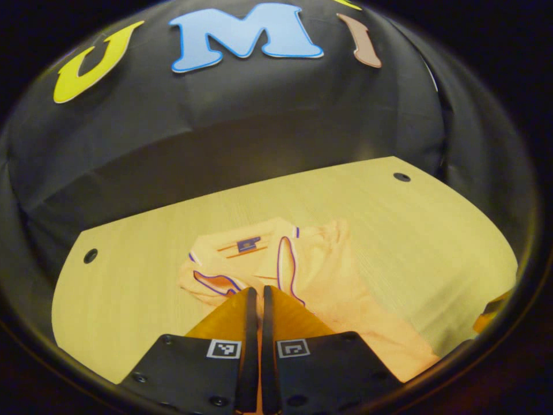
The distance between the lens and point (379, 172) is 472 millimeters.
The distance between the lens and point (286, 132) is 442 millimeters.
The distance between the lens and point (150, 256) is 277 millimeters.
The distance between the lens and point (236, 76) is 322 millimeters.
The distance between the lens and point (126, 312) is 169 millimeters.
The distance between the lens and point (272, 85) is 356 millimeters.
